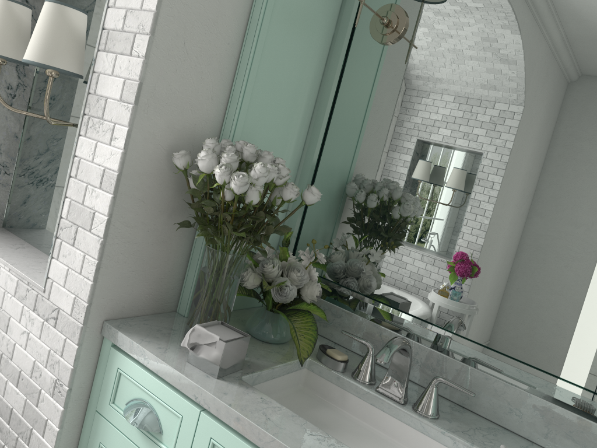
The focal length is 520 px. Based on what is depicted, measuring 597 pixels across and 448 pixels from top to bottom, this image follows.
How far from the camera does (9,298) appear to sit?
1780mm

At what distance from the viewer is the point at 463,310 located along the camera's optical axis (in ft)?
5.55

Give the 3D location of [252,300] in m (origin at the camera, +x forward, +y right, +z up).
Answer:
(2.08, -0.19, -0.40)

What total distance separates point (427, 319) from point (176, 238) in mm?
892

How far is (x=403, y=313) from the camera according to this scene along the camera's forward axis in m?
1.79

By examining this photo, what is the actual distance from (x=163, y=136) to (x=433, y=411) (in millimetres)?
1153

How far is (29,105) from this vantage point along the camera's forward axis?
2157mm

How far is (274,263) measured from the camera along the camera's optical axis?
1.74 metres

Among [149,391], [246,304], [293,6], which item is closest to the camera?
[149,391]

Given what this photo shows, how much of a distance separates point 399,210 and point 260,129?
1.89 feet

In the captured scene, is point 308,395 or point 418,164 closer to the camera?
point 308,395

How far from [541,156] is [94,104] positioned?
4.54 feet

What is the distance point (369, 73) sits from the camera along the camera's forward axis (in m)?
1.95

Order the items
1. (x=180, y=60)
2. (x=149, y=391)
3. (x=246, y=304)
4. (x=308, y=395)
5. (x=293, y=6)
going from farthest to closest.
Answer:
(x=246, y=304)
(x=293, y=6)
(x=308, y=395)
(x=180, y=60)
(x=149, y=391)

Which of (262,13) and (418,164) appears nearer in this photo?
(262,13)

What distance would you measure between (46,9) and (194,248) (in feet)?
2.90

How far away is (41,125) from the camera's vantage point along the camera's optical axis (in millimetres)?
2090

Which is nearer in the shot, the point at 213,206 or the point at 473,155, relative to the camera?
the point at 213,206

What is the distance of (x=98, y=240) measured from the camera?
4.99 ft

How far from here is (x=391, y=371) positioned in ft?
5.26

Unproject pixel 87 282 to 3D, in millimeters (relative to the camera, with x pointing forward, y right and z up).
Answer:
(1536, -629, -239)

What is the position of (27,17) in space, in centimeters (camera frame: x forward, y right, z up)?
(185, -97, 66)

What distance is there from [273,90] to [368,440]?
3.89 feet
